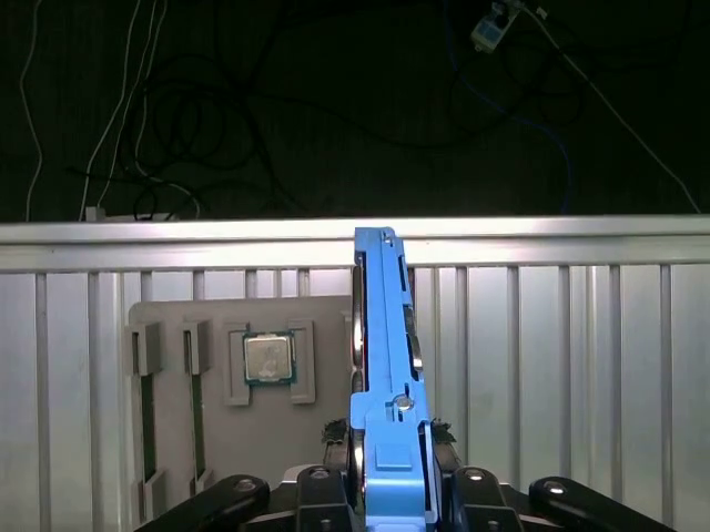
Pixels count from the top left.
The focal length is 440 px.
[request] The disk @ (383, 367) and the spot at pixel (529, 471): distance? No need to be exact. Don't use digits.
[reply] Twenty-six centimetres
[request] Depth estimate for the ribbed metal table @ (577, 367), please. No need to be exact. Don't use digits.
[reply] Thirty-four centimetres
[request] Can you estimate how far the ribbed metal table @ (577, 367) is from the grey fixture plate @ (212, 444)? No need to be exact. Don't use digits.
[reply] Twenty-eight centimetres
[request] Is the distance from the camera to the grey fixture plate @ (212, 444) greater than the distance to the disk @ (383, 367)?
[reply] Yes
[request] The spot at pixel (44, 400) vs the spot at pixel (615, 73), which is nearer the lens?
[reply] The spot at pixel (44, 400)
[request] Of the two, the processor chip @ (269, 357) and the spot at pixel (584, 110), which is closest to the camera?
[reply] The processor chip @ (269, 357)
